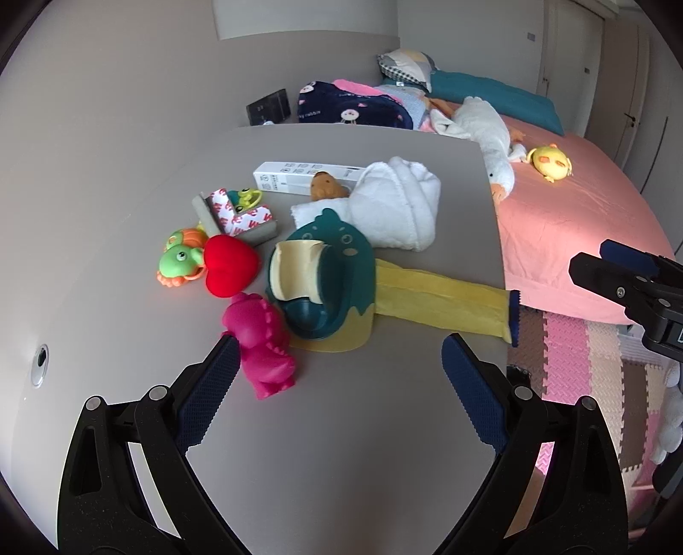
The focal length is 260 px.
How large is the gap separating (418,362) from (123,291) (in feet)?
0.952

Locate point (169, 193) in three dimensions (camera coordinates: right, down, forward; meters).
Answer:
(-0.265, -0.119, 0.326)

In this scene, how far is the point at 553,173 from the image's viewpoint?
30.84 inches

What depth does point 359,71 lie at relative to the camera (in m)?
1.074

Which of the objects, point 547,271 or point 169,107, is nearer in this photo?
point 169,107

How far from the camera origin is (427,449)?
12.0cm

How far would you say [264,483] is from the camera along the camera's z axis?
0.110 metres

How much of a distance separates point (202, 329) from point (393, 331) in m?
0.142

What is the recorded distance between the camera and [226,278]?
180mm

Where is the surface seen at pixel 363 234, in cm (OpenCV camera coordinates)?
(1.5, -2.7, 19.1)

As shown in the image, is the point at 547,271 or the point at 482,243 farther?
the point at 547,271

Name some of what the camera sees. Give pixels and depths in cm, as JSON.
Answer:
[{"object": "green toy", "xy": [177, 260], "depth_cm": 19.1}, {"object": "white box", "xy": [298, 175], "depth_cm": 26.1}, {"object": "grey desk", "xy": [341, 448], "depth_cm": 12.5}, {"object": "teal dinosaur bowl", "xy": [328, 273], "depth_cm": 14.8}, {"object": "rolled white towel", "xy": [396, 209], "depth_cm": 18.0}, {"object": "red-and-white wrapper", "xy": [239, 217], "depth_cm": 22.0}]

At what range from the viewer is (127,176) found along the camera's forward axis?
0.926 feet

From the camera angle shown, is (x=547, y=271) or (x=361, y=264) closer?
(x=361, y=264)

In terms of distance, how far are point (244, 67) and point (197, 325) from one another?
0.564m

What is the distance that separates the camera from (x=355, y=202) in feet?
0.617

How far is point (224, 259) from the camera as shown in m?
0.179

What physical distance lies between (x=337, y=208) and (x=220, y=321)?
0.412 ft
